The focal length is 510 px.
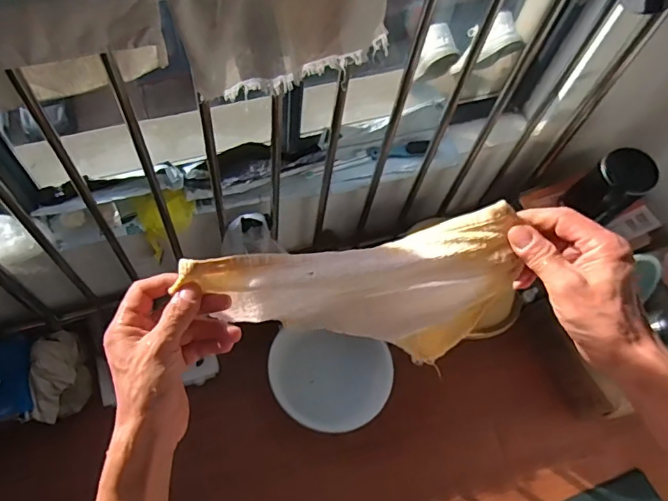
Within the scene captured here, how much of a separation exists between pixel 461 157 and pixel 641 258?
0.54 meters

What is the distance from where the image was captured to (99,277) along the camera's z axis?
123.5 cm

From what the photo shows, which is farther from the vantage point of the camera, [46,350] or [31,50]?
[46,350]

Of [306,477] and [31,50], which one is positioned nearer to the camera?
[31,50]

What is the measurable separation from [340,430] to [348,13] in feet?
3.43

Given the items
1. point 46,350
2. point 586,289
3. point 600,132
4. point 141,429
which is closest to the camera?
point 141,429

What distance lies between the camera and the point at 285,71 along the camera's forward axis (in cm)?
79.1

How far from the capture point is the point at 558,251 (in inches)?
17.32

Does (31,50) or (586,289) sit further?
(31,50)

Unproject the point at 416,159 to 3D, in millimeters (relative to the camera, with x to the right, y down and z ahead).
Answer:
(210, -239, 1339)

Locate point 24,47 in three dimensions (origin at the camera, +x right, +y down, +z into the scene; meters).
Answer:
(-0.393, -0.258, 0.600)

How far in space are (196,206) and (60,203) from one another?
1.021 feet

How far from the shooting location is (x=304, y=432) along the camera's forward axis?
138.5 centimetres

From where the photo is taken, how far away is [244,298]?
473 mm

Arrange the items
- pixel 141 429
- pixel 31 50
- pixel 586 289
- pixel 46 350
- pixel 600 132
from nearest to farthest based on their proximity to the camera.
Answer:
1. pixel 141 429
2. pixel 586 289
3. pixel 31 50
4. pixel 46 350
5. pixel 600 132

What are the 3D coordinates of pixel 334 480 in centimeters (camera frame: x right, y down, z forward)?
(-0.5, 60.3, 135.5)

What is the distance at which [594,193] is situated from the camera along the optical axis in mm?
1349

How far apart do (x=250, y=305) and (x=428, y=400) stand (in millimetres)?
1104

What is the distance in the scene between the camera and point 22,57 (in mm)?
611

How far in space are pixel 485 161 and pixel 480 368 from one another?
23.12 inches

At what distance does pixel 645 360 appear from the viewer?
0.39 metres

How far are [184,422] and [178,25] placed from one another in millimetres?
512

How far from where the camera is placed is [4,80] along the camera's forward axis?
65.6cm
